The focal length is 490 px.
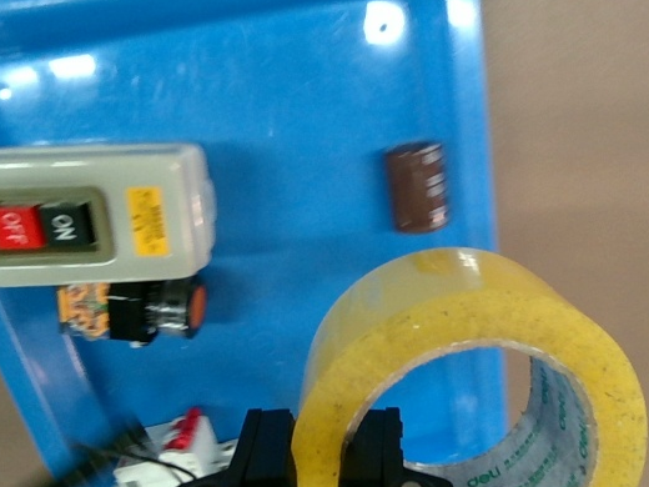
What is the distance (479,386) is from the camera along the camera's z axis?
27.1 centimetres

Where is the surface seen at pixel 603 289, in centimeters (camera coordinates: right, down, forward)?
(17.1, 2.8, 28.5)

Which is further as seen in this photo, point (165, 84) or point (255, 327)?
point (255, 327)

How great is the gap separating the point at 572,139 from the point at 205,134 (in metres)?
0.195

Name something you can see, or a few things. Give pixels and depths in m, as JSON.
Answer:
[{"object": "tape", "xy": [473, 373], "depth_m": 0.275}]

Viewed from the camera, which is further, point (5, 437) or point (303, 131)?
point (5, 437)

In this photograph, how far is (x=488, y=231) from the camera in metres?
0.243

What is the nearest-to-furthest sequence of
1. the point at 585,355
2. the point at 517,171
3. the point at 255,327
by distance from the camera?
1. the point at 585,355
2. the point at 517,171
3. the point at 255,327

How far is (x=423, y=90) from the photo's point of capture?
245 mm

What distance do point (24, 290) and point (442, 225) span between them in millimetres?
216

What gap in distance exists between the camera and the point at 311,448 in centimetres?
12.3

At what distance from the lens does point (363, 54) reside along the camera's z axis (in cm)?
24.2

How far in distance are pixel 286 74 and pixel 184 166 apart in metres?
0.073

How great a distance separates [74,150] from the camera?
0.218m

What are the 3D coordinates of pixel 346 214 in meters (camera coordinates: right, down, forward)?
(0.012, -0.016, 0.266)

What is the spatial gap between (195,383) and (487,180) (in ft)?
0.676

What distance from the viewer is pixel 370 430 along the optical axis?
12.8 centimetres

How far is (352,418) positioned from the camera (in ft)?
0.396
